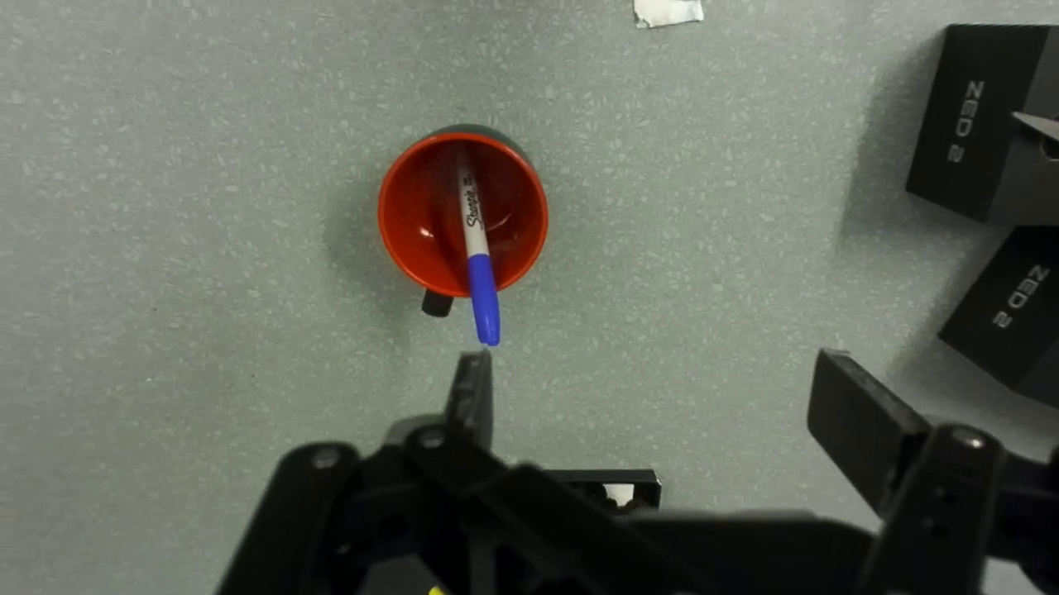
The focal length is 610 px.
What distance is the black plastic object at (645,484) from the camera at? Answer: About 47.5 cm
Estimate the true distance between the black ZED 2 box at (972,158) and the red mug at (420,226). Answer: About 31.7 cm
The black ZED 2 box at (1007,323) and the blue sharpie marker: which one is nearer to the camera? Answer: The blue sharpie marker
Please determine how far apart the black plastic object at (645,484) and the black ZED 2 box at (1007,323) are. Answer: About 26.7 cm
